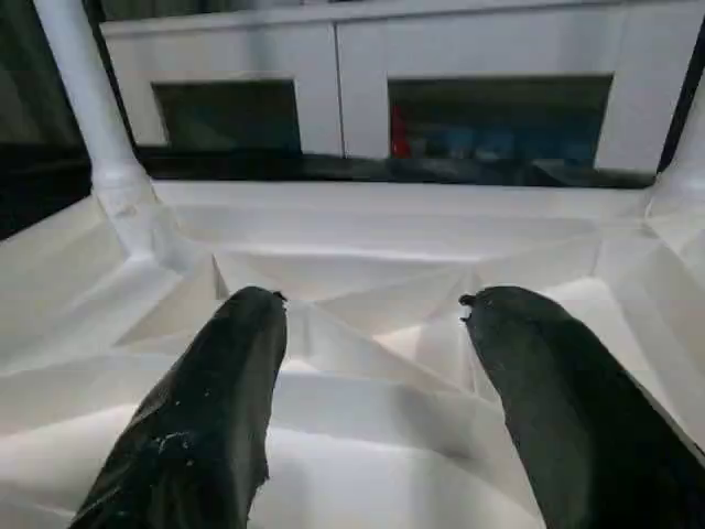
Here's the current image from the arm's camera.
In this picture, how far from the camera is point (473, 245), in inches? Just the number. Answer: 12
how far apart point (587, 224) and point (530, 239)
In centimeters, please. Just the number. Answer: 4
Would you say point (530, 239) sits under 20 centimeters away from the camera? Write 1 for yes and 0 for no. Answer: 0
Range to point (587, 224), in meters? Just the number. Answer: 0.30
